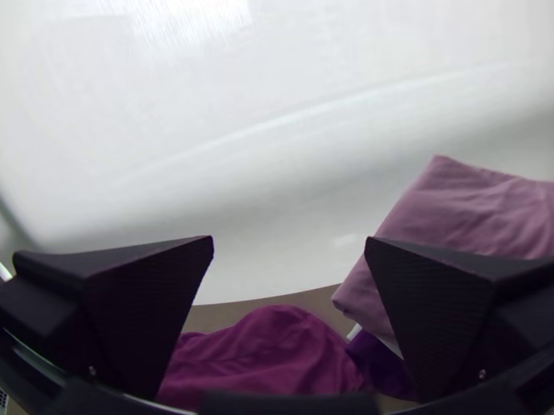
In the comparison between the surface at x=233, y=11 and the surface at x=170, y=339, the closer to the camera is the surface at x=170, y=339.
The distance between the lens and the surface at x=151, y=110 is 29.3 cm.
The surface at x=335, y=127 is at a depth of 31.5 cm.
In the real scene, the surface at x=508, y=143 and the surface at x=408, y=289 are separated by 45.7 cm, point to point.
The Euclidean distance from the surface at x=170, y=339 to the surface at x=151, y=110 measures 30.1 cm.
